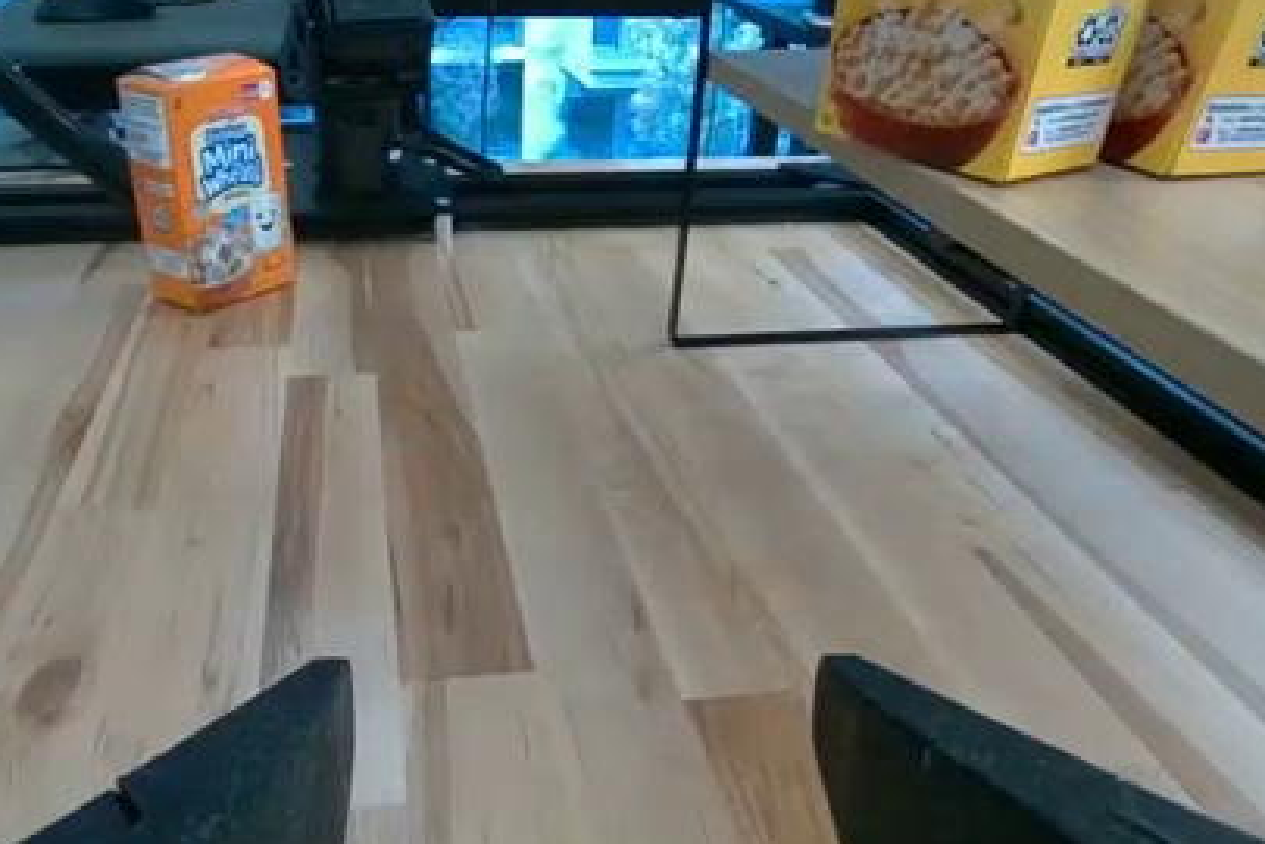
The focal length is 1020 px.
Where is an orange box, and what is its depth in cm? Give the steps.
Position in the image: (201, 104)
Edge pixels: (192, 62), (229, 300)
Apparent size = √((229 - 192)² + (300 - 62)²) = 241 px
Actual size ≈ 12.6 cm
Depth = focal length · actual size / apparent size = 1020 · 12.6 / 241 = 53.3 cm
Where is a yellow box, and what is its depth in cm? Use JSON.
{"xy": [1247, 20], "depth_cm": 26.3}
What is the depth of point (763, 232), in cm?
71.6
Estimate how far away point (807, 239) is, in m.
0.705
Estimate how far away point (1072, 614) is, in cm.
35.9
